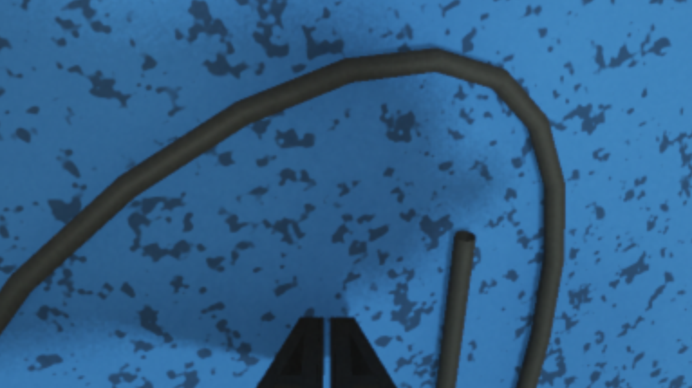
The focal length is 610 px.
> Is pixel (x=653, y=369) on the left or right of the gripper as seen in the photo?
right
> Measure how far pixel (x=678, y=275) is from the gripper's fingertips. Round it.
approx. 9cm
> the 3d offset from hand to pixel (x=467, y=215) in hand frame
Round it.
right by 3cm, up by 2cm, forward by 1cm
